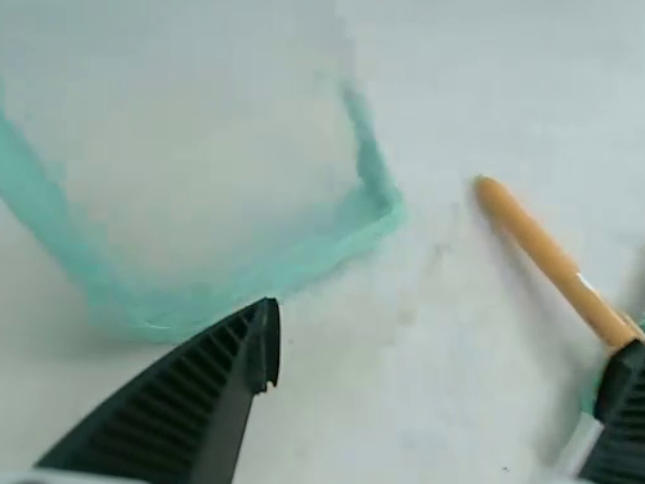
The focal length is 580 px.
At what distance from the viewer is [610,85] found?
30.5 cm

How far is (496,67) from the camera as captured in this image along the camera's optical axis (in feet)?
1.02

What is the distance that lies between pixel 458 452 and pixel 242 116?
0.18m

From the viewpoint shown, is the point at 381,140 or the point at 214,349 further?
the point at 381,140

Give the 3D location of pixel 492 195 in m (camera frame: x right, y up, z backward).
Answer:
(0.074, 0.021, -0.255)

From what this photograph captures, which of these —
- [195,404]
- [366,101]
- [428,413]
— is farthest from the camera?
[366,101]

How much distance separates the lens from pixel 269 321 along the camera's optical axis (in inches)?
5.26

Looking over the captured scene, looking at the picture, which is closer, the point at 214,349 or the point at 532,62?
the point at 214,349

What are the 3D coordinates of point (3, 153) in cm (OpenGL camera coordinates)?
(-15.4, 4.2, -27.5)

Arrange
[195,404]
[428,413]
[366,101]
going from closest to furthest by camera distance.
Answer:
[195,404] → [428,413] → [366,101]

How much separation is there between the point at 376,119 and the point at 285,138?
0.05 m

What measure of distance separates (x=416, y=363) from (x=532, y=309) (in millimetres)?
53

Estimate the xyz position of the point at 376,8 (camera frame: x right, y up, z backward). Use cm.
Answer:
(3.1, 13.5, -33.2)

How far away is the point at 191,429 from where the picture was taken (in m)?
0.09

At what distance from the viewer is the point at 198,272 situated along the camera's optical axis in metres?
0.25

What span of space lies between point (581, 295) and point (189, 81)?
0.21m

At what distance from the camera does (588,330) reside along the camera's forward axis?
0.767 ft

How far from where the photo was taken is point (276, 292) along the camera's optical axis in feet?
0.79

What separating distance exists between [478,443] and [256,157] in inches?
6.16

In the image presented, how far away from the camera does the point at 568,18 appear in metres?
0.33

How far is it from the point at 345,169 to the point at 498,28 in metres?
0.13

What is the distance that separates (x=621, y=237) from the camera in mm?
258
